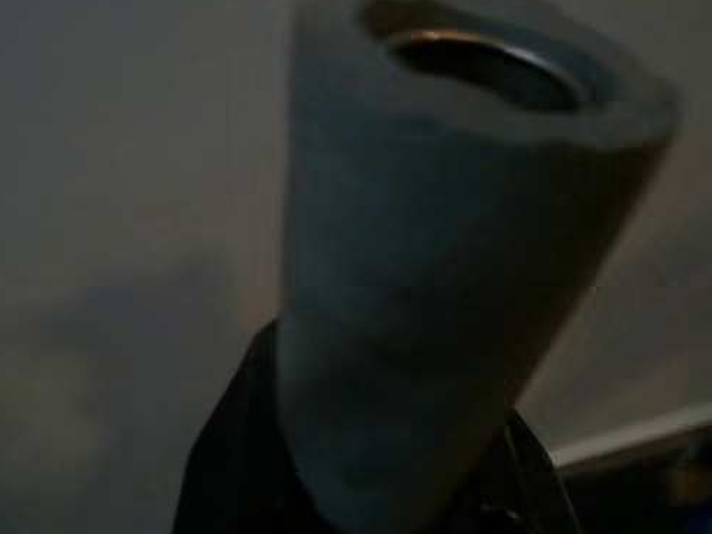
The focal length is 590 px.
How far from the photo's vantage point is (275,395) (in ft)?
0.232

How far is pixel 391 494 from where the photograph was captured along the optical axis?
0.208ft

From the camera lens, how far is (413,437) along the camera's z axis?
58 mm

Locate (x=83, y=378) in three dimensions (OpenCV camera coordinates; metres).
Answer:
(-0.112, 0.046, 0.236)

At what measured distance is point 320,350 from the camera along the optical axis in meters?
0.057

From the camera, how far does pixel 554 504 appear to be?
0.222 feet

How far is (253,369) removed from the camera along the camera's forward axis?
77mm

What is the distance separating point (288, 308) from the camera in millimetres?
62

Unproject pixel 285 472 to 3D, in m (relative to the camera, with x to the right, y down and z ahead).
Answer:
(-0.008, 0.023, 0.065)

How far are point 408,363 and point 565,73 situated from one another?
0.037 meters

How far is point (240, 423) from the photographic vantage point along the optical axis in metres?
0.069

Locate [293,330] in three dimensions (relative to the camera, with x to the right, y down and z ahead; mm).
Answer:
(-7, 7, 61)

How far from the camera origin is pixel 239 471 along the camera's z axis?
6.4 centimetres
